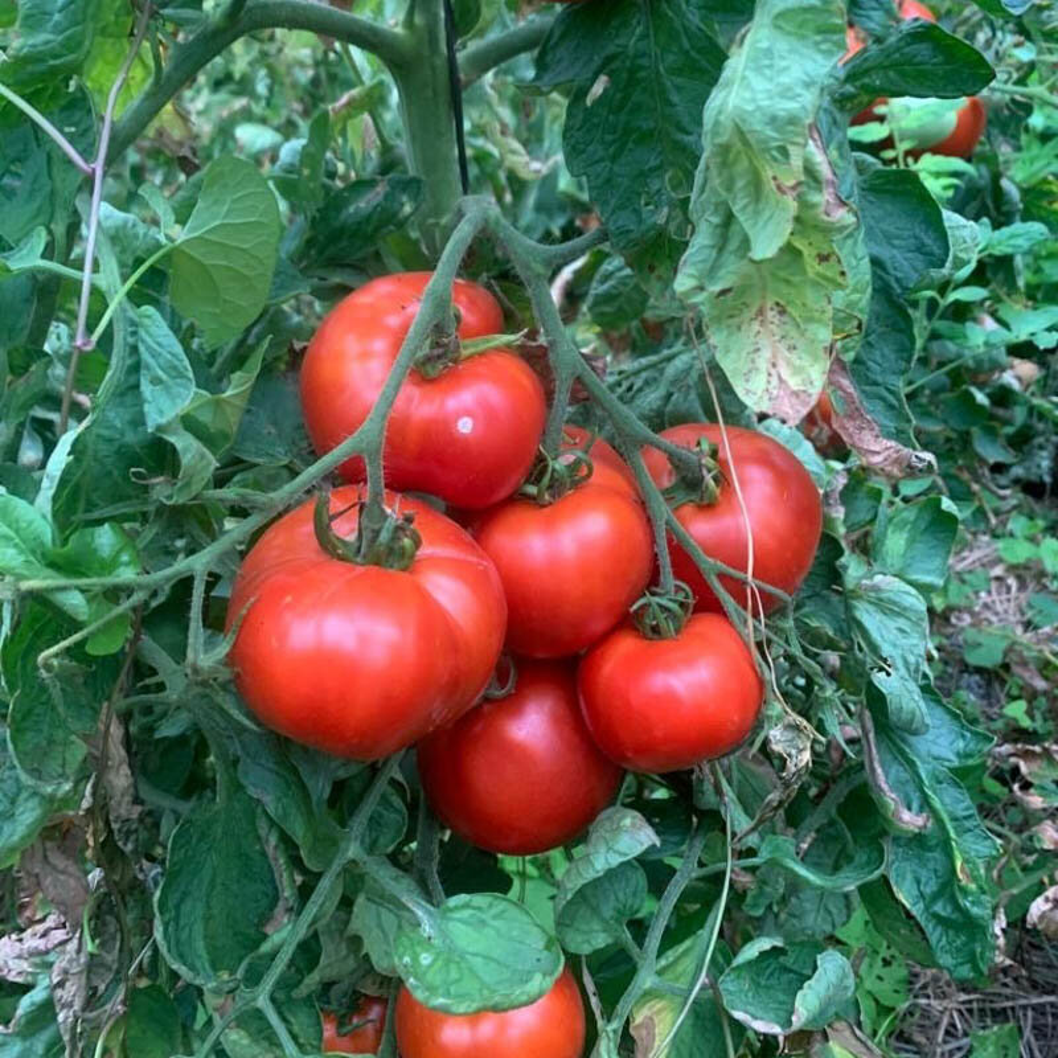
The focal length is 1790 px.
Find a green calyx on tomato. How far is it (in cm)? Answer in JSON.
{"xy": [369, 536], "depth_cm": 59.0}
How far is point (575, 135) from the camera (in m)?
0.681
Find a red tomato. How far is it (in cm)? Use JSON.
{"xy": [363, 632], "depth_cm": 56.7}
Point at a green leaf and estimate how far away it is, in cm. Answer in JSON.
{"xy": [947, 837], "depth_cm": 70.6}
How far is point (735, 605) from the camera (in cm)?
65.9
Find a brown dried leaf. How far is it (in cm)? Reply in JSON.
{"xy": [870, 431], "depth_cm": 65.6}
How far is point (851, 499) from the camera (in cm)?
77.7
